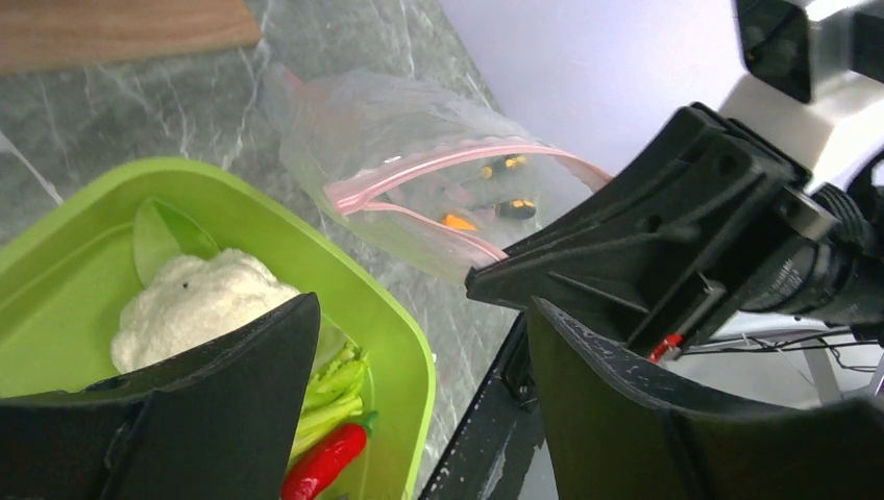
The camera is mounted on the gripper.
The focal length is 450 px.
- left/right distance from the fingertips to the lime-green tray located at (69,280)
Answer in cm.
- It comes to 22.5 cm to the left.
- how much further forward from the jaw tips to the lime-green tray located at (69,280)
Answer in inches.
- Estimated 3.1 in.
